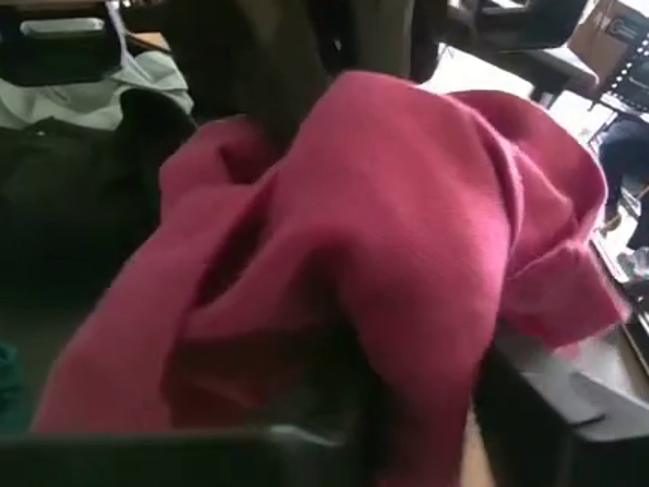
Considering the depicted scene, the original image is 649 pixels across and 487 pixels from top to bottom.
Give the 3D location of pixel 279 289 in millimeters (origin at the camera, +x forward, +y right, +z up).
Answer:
(84, -7, -8)

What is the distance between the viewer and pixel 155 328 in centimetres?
9.2

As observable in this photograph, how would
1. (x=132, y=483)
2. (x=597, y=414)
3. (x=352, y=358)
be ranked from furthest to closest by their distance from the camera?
1. (x=352, y=358)
2. (x=597, y=414)
3. (x=132, y=483)

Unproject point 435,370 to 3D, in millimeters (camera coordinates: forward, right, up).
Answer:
(74, 17, -20)

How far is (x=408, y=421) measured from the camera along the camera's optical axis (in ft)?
0.26

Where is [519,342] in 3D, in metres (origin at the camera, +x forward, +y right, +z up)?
(0.083, 0.035, -0.018)

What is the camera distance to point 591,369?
42.0 centimetres

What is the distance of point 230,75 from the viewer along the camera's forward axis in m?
0.13

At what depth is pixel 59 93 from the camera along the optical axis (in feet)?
1.41

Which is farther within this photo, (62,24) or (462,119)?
(62,24)

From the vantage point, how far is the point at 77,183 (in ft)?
1.03

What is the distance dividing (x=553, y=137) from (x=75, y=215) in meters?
0.28

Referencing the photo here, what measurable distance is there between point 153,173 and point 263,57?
23.6 cm

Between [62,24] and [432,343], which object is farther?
[62,24]

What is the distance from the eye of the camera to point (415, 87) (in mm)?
85

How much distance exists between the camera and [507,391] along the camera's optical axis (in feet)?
0.25

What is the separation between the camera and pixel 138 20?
13.6 cm

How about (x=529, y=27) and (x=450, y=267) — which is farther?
(x=529, y=27)

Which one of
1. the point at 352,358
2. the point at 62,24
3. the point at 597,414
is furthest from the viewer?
the point at 62,24

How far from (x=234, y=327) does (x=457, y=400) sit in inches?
1.61

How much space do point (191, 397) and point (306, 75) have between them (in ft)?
0.24

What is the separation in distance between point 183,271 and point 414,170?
0.05 metres

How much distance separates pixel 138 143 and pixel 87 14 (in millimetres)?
213
